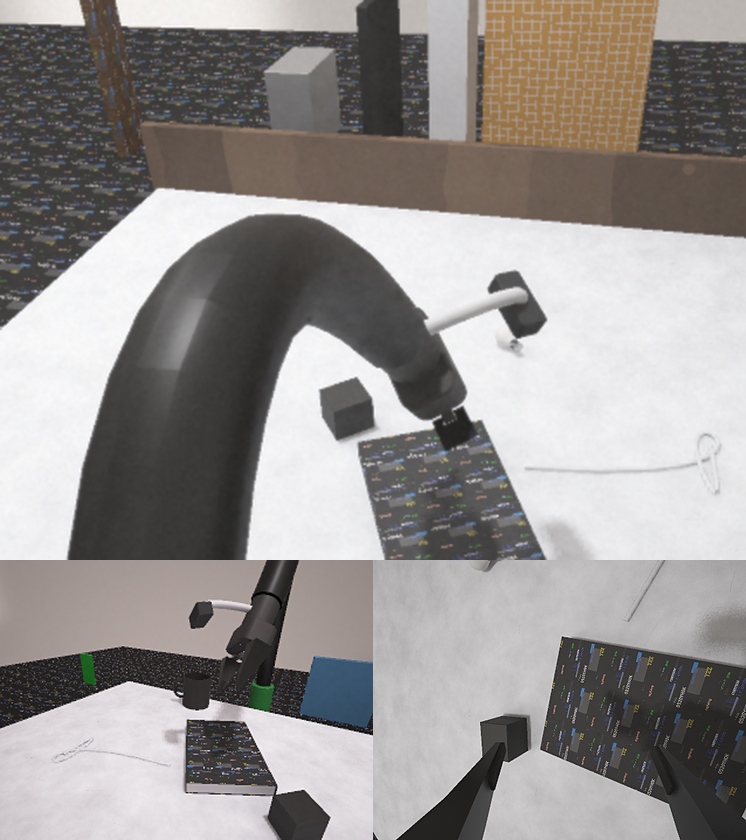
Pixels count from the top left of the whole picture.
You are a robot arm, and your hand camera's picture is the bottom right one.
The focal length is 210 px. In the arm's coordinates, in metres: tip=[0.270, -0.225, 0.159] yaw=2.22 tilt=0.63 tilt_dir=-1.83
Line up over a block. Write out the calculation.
Block: pixel (506, 733)
Where the gripper would land if lowered vertically: (618, 709)
Offset right in the picture ≈ -0.140 m
Offset up in the picture ≈ -0.043 m
Picture right, in the arm's axes = (cos(yaw), sin(yaw)) = (cos(2.22), sin(2.22)) = (-0.605, 0.797)
Picture up, in the arm's axes = (-sin(yaw), cos(yaw)) = (-0.797, -0.605)
Move = offset right * picture right + offset up * picture up = -0.140 * (-0.605, 0.797) + (-0.043) * (-0.797, -0.605) = (0.119, -0.086) m
Goal = tip + move = (0.270, -0.225) + (0.119, -0.086) = (0.389, -0.311) m
Distance to move = sqrt(0.119^2 + (-0.086)^2) = 0.147 m
Lined up already (within 0.02 m)? 0.147 >= 0.02, so no
